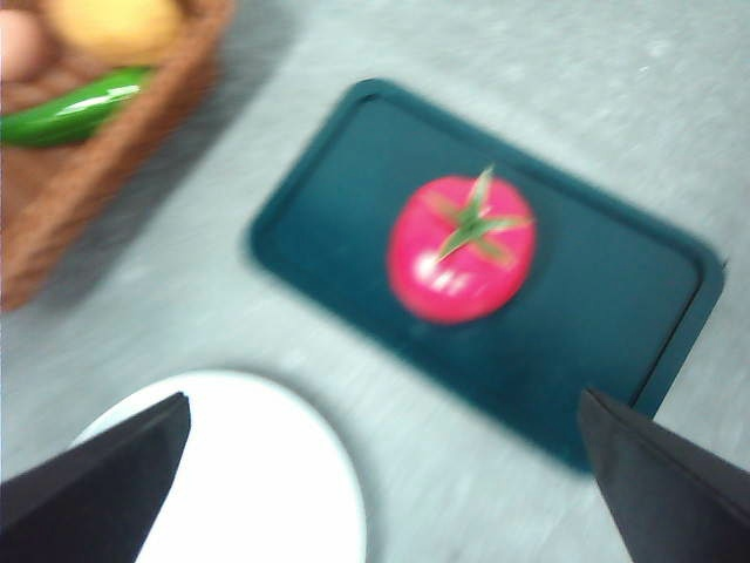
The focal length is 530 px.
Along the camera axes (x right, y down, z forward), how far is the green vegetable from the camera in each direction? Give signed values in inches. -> (-7.9, -4.4, 13.5)
